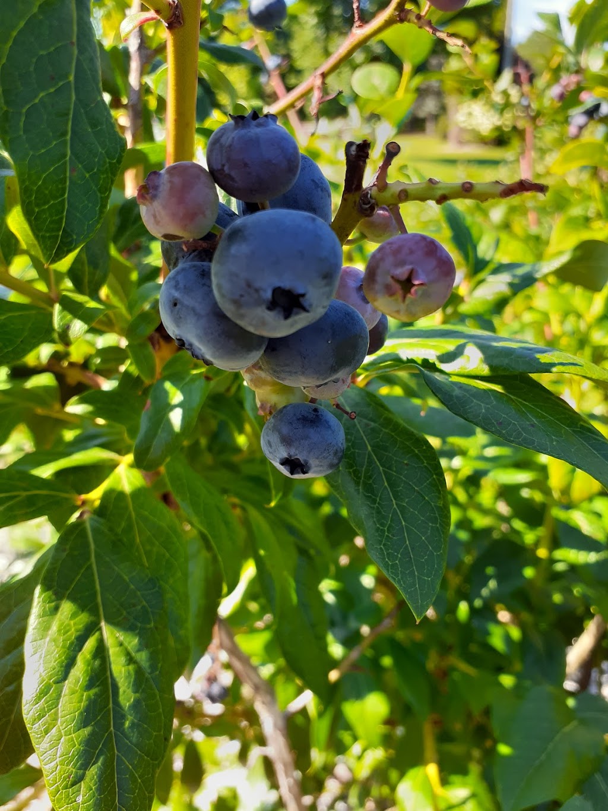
Camera-to-blueberry seen at <276, 270> range? I need it in centimetres. Just the number.
10.6
I'd like the distance from the camera to the green leaf seen at <394, 497>. I need it in centimetres. Just the number.
15.3
I want to know how far the purple berry seen at <253, 157> is from the green leaf seen at <394, 497>. I need it in centimetres. Just the number.
6.7
What's the depth of the spot at <10, 44> in this frame? I need it in centimetres. Just the number.
10.6
